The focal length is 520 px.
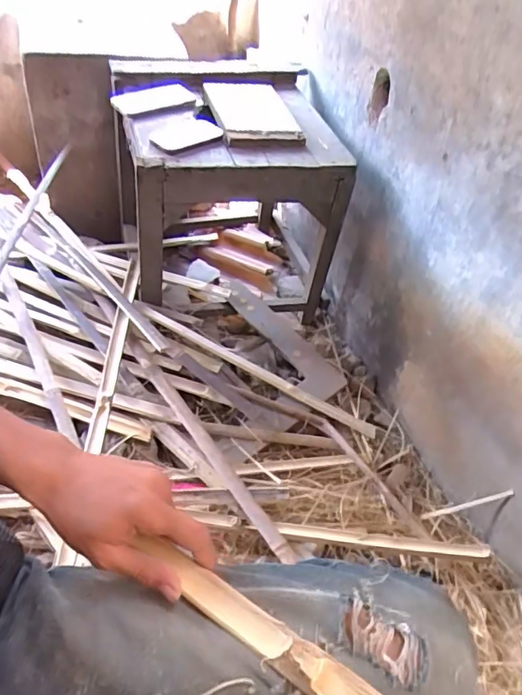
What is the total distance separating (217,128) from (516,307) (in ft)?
2.174

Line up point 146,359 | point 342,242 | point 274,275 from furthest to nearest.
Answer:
point 274,275 > point 342,242 > point 146,359

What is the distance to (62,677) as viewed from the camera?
1.213 ft

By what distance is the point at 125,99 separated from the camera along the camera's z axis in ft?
3.660

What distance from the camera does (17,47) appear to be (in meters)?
1.502

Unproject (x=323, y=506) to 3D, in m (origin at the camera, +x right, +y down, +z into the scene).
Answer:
(0.110, 0.282, 0.928)

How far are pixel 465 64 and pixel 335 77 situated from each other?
17.04 inches

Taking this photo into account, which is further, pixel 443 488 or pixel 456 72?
pixel 443 488

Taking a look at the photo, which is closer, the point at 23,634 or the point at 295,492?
the point at 23,634

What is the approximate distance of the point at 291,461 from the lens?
3.265 feet

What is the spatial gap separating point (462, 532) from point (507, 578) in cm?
9.4

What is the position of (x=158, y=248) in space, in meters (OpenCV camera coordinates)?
(-0.210, -0.204, 1.076)

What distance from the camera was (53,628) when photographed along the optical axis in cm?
38.6

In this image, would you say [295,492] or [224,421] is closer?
[295,492]

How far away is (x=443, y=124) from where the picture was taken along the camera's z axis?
89.4 centimetres

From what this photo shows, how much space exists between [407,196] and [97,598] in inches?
33.22

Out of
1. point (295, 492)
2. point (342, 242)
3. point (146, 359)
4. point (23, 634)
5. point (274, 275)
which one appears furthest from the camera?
point (274, 275)

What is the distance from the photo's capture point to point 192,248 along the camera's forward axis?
1486 mm

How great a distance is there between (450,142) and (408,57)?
0.492 ft

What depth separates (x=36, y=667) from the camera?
0.378 m

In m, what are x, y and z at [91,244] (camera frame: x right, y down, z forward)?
(-0.447, -0.271, 1.383)

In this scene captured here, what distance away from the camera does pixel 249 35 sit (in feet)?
6.312

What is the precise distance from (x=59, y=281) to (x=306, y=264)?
61.8 centimetres
